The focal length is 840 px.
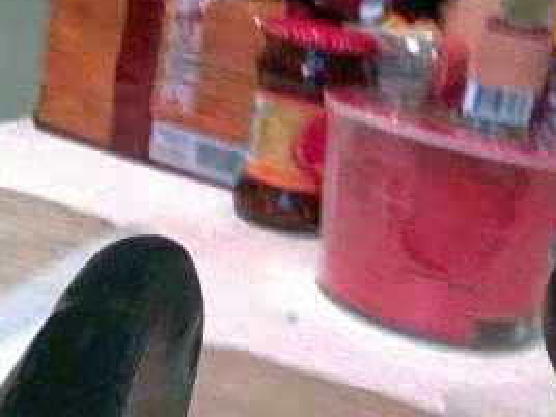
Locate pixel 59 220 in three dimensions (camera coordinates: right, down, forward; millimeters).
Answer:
(-102, 6, 393)

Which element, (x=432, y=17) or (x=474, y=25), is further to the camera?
(x=432, y=17)

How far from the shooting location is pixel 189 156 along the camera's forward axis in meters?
0.512

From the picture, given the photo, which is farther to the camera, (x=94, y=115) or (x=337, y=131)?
(x=94, y=115)

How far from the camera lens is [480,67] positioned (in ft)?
1.170

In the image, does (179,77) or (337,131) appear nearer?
(337,131)

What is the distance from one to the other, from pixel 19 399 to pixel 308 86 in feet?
1.214

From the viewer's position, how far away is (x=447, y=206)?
12.48 inches

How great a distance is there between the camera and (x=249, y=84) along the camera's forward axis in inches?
19.03

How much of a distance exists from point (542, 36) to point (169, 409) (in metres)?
0.309

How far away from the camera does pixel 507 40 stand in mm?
353

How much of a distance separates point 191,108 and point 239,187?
7.3cm

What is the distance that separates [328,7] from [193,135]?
11.2cm

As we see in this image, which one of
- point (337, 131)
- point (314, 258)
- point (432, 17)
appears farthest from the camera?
point (432, 17)

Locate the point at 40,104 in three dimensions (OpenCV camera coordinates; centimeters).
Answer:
(-15.5, -6.8, 55.3)

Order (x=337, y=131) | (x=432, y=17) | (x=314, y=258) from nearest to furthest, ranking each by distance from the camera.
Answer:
1. (x=337, y=131)
2. (x=314, y=258)
3. (x=432, y=17)

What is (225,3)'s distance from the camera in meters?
0.483

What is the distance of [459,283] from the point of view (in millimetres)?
326

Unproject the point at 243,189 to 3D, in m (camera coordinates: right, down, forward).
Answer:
(-0.018, -0.010, 0.457)

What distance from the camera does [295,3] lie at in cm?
47.7

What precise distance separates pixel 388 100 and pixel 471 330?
0.357ft

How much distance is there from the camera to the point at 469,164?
309mm

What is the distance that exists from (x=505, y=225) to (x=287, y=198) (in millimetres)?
149
